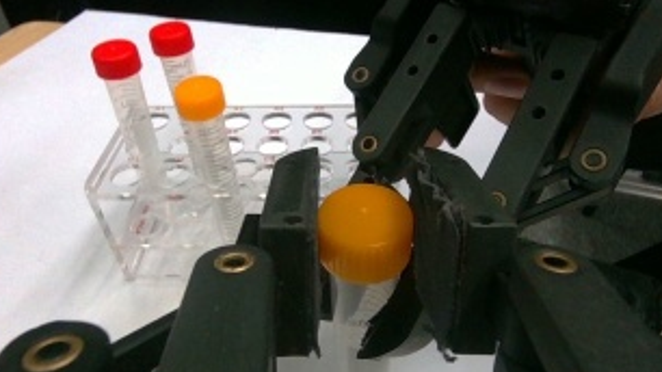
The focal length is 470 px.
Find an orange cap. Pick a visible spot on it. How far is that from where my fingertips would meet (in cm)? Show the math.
Where the fingertips would meet: at (362, 204), depth: about 11.4 cm
Orange cap: at (364, 210), depth: about 10.3 cm
Forward = object depth - fingertip depth = 10.3 - 11.4 = -1.1 cm
Right of the fingertips: about 0.0 cm
Down from the fingertips: about 0.1 cm
Distance = sqrt(forward^2 + right^2 + down^2) = sqrt((-1.1)^2 + 0.0^2 + 0.1^2) = 1.1 cm
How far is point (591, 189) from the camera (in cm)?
10.3
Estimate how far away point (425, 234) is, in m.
0.093
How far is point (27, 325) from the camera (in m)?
0.254
